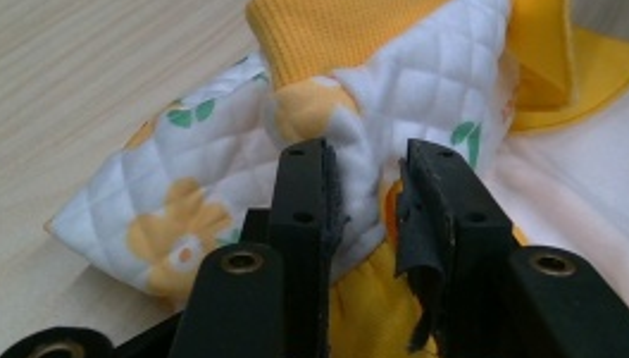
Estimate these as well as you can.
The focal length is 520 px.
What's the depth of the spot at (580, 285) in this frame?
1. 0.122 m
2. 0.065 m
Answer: 2
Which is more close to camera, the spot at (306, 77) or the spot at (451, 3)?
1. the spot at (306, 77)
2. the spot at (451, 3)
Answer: 1
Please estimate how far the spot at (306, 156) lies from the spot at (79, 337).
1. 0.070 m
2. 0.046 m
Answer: 2
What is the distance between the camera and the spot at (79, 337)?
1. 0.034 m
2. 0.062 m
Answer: 2
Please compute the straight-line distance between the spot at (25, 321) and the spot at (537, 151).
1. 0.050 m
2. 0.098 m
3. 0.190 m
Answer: 3
